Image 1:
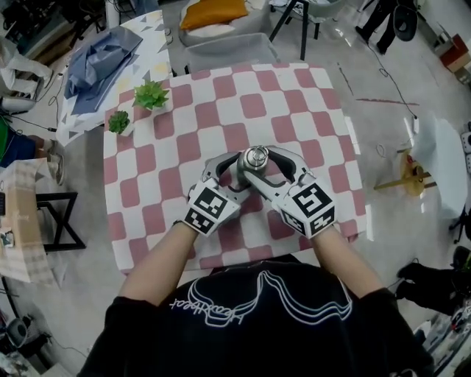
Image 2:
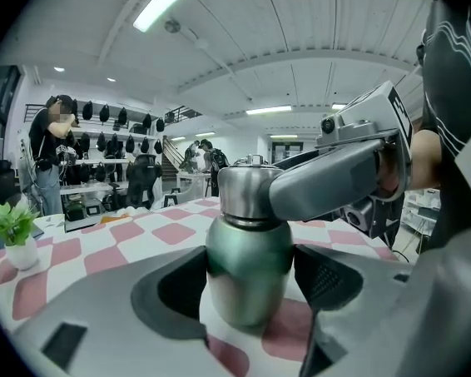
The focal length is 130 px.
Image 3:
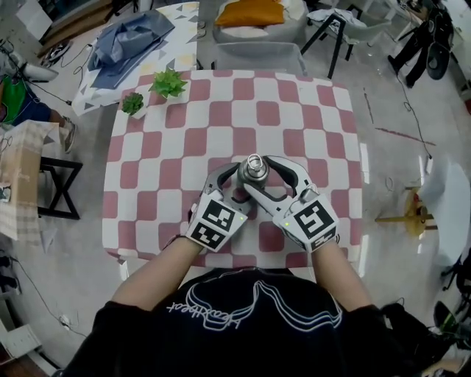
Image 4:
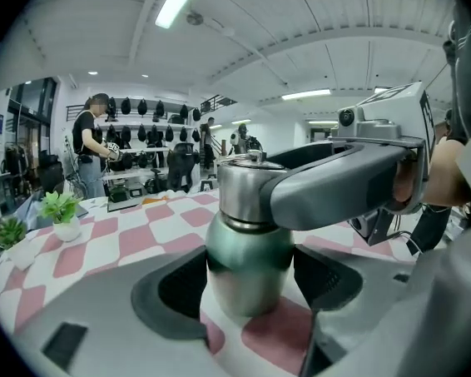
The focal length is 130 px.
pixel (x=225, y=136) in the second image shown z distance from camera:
5.0 m.
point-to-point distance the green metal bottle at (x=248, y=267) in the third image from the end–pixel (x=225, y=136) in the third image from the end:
5.4 m.
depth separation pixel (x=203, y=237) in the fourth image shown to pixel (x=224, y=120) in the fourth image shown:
5.2 m.
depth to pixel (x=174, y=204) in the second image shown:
1.3 m.
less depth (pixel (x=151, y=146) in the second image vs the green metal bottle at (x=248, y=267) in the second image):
The green metal bottle at (x=248, y=267) in the second image.
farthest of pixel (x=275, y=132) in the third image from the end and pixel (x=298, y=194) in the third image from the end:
Pixel (x=275, y=132) in the third image from the end.
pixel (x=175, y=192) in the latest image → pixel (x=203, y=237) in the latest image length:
1.8 m.
